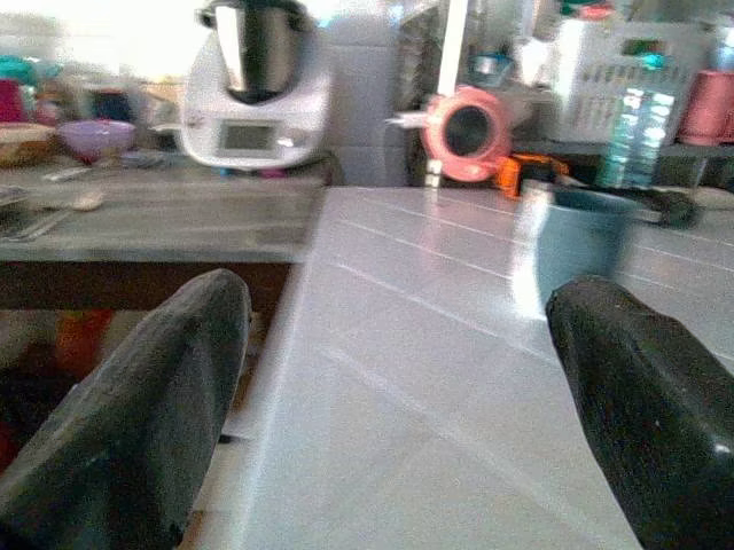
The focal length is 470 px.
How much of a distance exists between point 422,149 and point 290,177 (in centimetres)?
32.0

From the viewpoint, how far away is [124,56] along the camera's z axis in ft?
3.386

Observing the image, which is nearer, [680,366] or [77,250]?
[680,366]

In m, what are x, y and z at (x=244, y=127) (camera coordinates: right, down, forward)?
(-0.229, -0.265, 0.871)

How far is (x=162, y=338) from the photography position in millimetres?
71

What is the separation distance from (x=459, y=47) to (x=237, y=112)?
421 mm

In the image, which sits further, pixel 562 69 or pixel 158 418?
pixel 562 69

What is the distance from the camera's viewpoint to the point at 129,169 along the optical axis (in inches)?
35.42

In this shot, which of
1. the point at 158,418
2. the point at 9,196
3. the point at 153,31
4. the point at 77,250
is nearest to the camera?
the point at 158,418

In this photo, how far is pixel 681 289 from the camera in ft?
1.429

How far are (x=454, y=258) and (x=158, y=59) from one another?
898 mm

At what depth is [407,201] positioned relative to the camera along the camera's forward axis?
2.465 feet

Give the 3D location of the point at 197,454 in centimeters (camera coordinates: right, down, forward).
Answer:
(-2.7, 3.0, 7.4)

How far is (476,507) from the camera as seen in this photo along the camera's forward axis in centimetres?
20.3

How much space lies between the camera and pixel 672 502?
2.48 inches

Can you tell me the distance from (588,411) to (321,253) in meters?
0.431

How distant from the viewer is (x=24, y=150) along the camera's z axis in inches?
34.66
